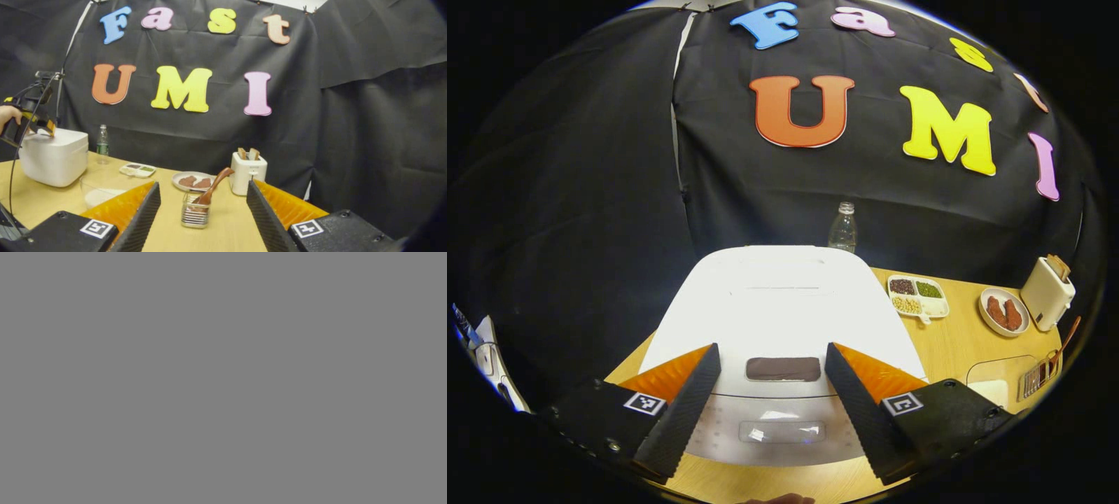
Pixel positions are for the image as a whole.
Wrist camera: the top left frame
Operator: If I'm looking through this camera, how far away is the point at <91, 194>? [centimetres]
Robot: In this image, the depth of the point at <91, 194> is roughly 31.8 centimetres.
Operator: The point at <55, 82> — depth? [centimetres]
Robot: From the lens, the point at <55, 82> is about 71.4 centimetres away.
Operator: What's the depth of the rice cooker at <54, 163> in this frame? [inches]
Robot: The rice cooker at <54, 163> lies at roughly 13.1 inches from the camera.
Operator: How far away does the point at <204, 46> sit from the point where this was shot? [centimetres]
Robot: Relative to the camera, the point at <204, 46> sits at a depth of 103.4 centimetres.
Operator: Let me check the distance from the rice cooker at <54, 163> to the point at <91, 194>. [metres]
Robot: The rice cooker at <54, 163> and the point at <91, 194> are 0.180 metres apart.
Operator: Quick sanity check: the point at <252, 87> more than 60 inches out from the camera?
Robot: No.
